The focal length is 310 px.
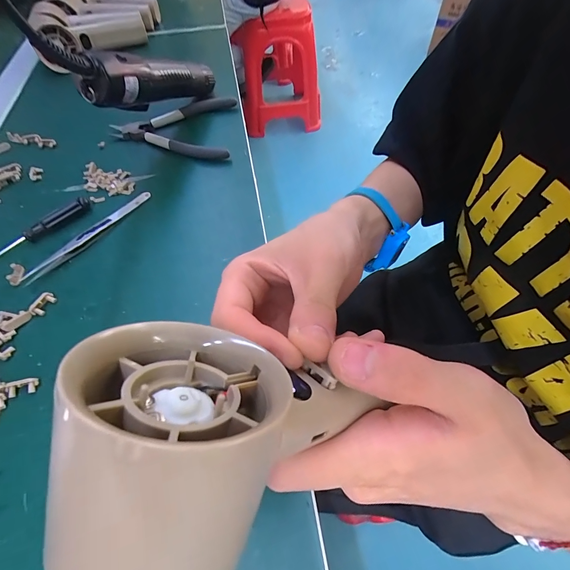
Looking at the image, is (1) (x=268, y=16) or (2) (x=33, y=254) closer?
(2) (x=33, y=254)

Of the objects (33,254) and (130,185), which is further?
(130,185)

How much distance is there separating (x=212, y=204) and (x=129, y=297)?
0.397 ft

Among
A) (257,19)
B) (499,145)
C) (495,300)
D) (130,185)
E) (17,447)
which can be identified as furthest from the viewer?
(257,19)

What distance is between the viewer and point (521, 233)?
219 millimetres

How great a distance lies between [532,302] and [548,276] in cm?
2.4

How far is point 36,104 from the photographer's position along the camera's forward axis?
404 millimetres

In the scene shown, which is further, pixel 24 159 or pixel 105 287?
pixel 24 159

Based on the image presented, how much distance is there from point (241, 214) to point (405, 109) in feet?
0.64

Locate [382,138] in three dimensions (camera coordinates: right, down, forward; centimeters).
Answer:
(11.2, -16.7, 35.3)

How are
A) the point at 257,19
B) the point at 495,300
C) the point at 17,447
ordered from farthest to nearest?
the point at 257,19 → the point at 495,300 → the point at 17,447

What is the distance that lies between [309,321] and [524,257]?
18.8 cm

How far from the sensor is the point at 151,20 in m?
0.52

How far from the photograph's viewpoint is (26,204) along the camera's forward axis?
1.002 feet

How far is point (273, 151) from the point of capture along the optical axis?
5.110ft

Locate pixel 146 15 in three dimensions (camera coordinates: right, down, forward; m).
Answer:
(-0.227, -0.441, 0.508)

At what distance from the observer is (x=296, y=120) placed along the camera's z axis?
151.5cm

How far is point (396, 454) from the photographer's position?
11.2 centimetres

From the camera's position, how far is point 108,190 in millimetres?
313

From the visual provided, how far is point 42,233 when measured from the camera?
0.28 m

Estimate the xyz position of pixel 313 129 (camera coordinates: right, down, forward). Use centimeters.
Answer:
(14.2, -78.1, 156.1)

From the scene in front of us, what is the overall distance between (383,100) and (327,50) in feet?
1.98

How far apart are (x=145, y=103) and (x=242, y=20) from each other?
46.88 inches
